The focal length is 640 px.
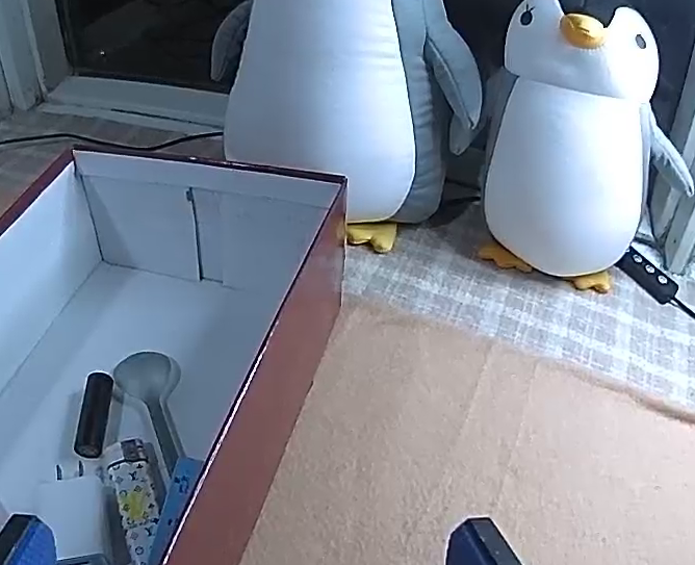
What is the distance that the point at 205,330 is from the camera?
42.3cm

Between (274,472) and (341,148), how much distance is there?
232 mm

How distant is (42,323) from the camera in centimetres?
40.4

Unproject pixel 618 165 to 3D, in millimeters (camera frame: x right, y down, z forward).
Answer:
(189, -83, 415)

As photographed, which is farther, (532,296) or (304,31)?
(532,296)

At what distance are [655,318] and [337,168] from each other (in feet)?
0.886

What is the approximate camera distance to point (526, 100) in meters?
0.421

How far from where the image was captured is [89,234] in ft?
1.459

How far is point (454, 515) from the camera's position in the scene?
1.084 ft

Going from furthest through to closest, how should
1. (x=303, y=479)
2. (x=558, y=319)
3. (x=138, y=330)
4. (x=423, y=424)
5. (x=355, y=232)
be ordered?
1. (x=355, y=232)
2. (x=558, y=319)
3. (x=138, y=330)
4. (x=423, y=424)
5. (x=303, y=479)

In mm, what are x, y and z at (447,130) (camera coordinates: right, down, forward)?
(80, -118, 487)

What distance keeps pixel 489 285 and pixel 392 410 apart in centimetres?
14.5

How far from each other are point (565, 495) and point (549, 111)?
246 millimetres

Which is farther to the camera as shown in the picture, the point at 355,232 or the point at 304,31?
the point at 355,232

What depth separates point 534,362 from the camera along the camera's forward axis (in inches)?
16.44

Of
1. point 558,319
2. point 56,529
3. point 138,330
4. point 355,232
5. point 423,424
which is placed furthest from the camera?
point 355,232

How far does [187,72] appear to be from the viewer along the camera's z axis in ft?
2.159

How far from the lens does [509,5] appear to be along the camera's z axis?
1.606ft

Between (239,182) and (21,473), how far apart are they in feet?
0.730

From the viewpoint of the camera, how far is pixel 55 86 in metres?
0.694

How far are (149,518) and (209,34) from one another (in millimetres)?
493

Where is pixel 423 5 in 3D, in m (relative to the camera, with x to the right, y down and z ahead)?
(0.059, -0.196, 0.424)
